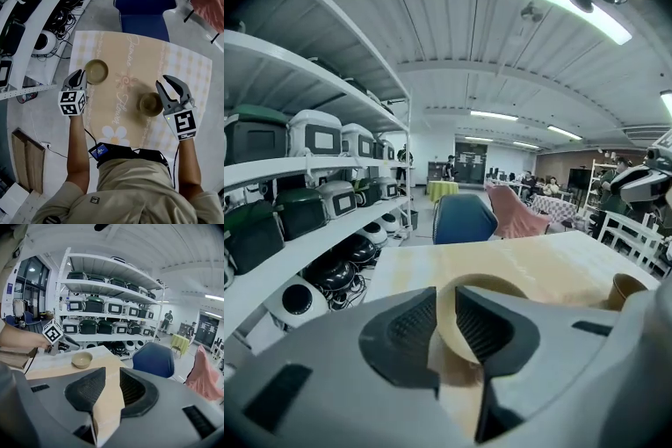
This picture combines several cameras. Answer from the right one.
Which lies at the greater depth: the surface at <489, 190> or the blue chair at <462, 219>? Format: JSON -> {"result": "surface at <489, 190>"}
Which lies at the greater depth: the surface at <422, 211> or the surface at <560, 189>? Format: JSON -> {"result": "surface at <560, 189>"}
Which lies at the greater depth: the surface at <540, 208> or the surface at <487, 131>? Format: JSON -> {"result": "surface at <487, 131>"}
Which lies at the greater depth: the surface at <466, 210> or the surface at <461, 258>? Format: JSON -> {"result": "surface at <466, 210>"}
